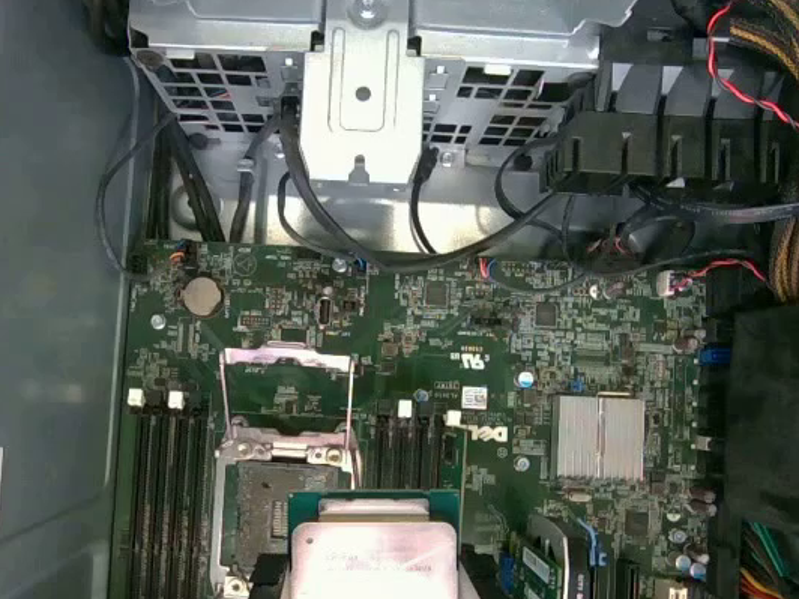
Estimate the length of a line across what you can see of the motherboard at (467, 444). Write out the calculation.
Physical span ≈ 30.1 cm
Edge pixels: (119, 439), (695, 448)
Apparent span = √((695 − 119)² + (448 − 439)²) = 576 px
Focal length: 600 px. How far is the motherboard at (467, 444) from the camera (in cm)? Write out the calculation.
Distance = focal length × physical span / apparent span = 600 × 30.1 / 576 = 31.4 cm
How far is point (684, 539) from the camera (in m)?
0.304
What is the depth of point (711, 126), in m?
0.242
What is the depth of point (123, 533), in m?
0.309
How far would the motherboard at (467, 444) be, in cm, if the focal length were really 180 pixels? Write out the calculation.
Distance = focal length × physical span / apparent span = 180 × 30.1 / 576 = 9.4 cm
